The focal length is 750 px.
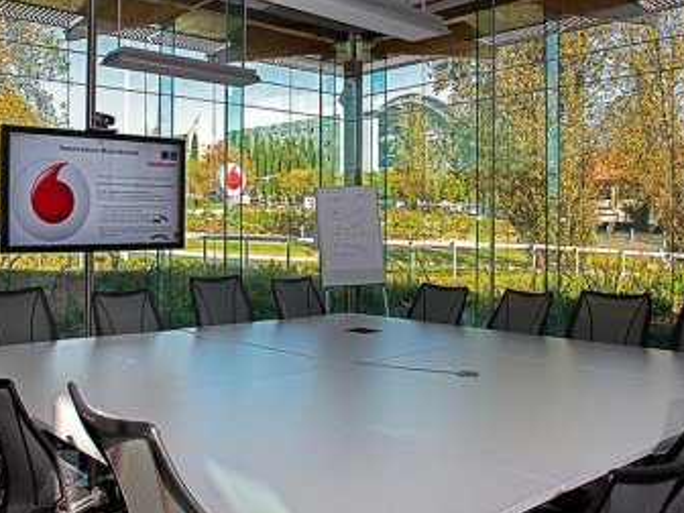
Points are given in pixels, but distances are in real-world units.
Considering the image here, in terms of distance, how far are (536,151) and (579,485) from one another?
5.59 m

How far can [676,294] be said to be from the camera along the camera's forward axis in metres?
6.79

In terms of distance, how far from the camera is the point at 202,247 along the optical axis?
7.75 meters

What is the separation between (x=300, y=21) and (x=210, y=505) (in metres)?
7.20

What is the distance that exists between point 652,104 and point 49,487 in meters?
6.17

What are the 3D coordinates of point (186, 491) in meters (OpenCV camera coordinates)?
(-0.36, 0.53, 1.71)

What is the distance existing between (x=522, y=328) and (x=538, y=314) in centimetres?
16

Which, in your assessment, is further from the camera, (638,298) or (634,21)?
(634,21)

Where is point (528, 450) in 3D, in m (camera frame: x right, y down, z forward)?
(0.60, 0.63, 2.56)

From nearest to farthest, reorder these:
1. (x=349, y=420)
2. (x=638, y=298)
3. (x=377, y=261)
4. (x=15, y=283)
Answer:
(x=349, y=420), (x=638, y=298), (x=15, y=283), (x=377, y=261)

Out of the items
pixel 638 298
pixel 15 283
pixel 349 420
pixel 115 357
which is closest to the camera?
pixel 349 420

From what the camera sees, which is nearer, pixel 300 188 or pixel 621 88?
pixel 621 88

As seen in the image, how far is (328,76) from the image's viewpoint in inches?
349

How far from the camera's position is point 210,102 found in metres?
7.69

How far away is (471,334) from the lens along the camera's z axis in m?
5.18

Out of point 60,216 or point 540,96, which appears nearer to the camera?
point 60,216

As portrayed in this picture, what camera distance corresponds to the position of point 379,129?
29.1 ft

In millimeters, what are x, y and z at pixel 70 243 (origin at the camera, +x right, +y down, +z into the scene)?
(-2142, -105, 5718)

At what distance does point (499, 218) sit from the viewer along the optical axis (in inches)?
304

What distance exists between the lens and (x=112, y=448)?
1854 millimetres

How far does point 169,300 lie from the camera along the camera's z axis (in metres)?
7.53

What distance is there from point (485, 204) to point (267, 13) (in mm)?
3106

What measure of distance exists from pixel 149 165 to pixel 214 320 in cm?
147
